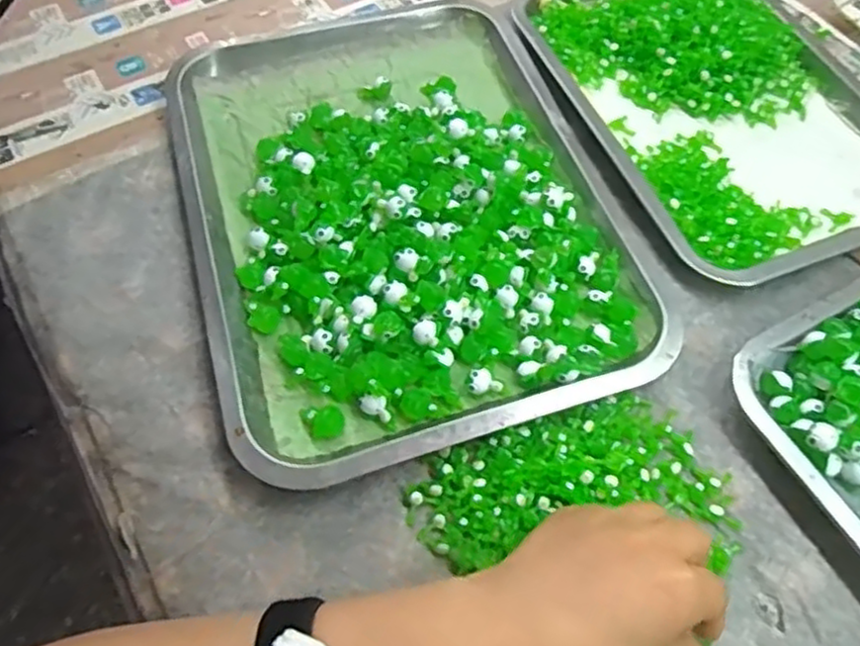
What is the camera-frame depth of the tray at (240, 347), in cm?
47.5
